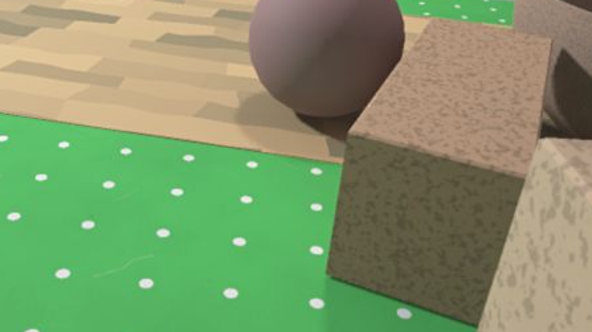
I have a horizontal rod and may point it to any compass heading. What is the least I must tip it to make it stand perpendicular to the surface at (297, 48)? 12°
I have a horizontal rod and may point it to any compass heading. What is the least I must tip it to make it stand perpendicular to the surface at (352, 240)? 0°
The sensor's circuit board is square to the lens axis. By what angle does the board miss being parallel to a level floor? 60°
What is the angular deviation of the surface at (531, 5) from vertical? 2°
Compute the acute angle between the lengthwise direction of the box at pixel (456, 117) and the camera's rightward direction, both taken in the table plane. 69°
